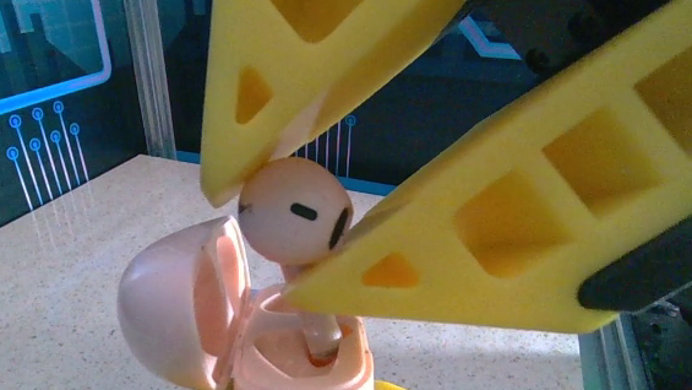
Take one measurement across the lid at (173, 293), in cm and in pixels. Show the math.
True size ≈ 1.9 cm
Edges: (120, 281), (243, 310)
Size in pixels = √((243 - 120)² + (310 - 281)²) = 126 px
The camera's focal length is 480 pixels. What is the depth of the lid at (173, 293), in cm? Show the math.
Distance = focal length × true size / size in pixels = 480 × 1.9 / 126 = 7.2 cm
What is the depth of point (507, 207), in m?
0.056
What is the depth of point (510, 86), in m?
0.637
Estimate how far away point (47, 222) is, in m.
0.651
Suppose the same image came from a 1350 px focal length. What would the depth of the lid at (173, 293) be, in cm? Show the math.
Distance = focal length × true size / size in pixels = 1350 × 1.9 / 126 = 20.4 cm
